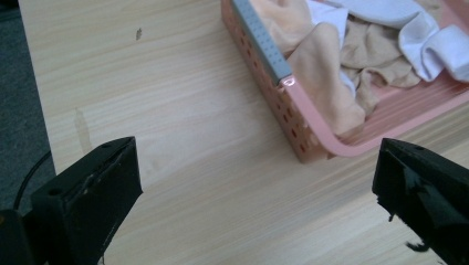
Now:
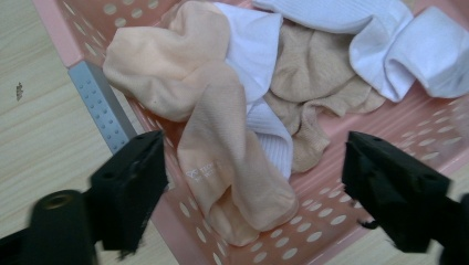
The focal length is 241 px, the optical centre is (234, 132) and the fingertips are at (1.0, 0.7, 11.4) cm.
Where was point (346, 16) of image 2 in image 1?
[395, 14]
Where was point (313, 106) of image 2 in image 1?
[369, 72]
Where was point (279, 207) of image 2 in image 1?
[357, 117]
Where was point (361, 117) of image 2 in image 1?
[401, 91]
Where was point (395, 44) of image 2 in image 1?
[429, 41]
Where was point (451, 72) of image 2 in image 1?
out of view
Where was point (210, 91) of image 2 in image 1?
[318, 28]
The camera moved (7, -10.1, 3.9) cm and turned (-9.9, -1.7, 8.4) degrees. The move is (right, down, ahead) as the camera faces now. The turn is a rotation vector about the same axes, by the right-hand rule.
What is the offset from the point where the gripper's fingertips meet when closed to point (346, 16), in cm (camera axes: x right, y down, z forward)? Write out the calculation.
In image 1: (395, 14)
Lens distortion: small
Corrected for the turn = (395, 14) rotated by (9.9, 1.7, -8.4) degrees = (401, -74)
Shift in y = -74 - 16 = -90 px
Pixels from centre = -74 - 132 = -206 px
Depth = (focal length · move down - pixels from centre · move ahead) / shift = (241 · (-10.1) - (-206) · 3.9) / (-90) = (-2434.1 - (-803.4)) / (-90) = -1630.7 / (-90) = 18.1 cm
Right of the camera ≈ 8.5 cm
Down from the camera ≈ -8.9 cm
From the fingertips = (right, down, depth) - fingertips = (8.5, -8.9, 18.1) - (1.0, 0.7, 11.4) = (7.5, -9.6, 6.7) cm
Between the fingers? no
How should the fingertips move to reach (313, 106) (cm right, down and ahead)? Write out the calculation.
In image 1: (369, 72)
Lens distortion: small
Corrected for the turn = (369, 72) rotated by (9.9, 1.7, -8.4) degrees = (374, 2)
Shift in y = 2 - 106 = -104 px
Pixels from centre = 2 - 132 = -130 px
Depth = (focal length · move down - pixels from centre · move ahead) / shift = (241 · (-10.1) - (-130) · 3.9) / (-104) = (-2434.1 - (-507)) / (-104) = -1927.1 / (-104) = 18.5 cm
Right of the camera = (x - centre x) · depth / focal length = (313 - 234) · 18.5 / 241 = 6.1 cm
Down from the camera = (y - centre y) · depth / focal length = (106 - 132) · 18.5 / 241 = -2.0 cm
From the fingertips = (right, down, depth) - fingertips = (6.1, -2.0, 18.5) - (1.0, 0.7, 11.4) = (5.1, -2.7, 7.1) cm
Between the fingers? no
